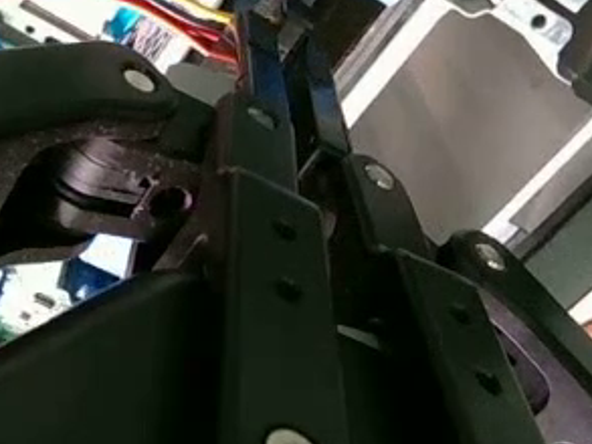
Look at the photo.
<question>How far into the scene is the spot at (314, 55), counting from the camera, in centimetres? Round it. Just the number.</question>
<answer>15</answer>
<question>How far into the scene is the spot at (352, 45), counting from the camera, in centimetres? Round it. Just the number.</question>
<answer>17</answer>
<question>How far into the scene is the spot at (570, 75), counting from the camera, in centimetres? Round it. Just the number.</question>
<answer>16</answer>
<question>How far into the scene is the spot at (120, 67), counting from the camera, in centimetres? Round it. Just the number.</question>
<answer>11</answer>
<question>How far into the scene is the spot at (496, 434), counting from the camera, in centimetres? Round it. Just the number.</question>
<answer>8</answer>
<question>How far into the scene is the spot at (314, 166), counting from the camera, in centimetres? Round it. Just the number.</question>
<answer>13</answer>
